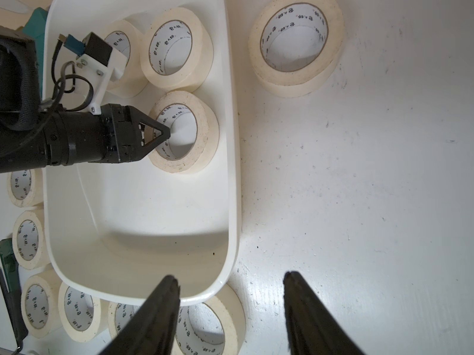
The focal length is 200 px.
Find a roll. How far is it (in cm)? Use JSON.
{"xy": [297, 31], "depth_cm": 28.2}
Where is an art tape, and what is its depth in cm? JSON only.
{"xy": [40, 313], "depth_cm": 41.8}
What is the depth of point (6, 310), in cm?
48.9
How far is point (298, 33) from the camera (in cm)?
28.1
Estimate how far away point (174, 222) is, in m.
0.335
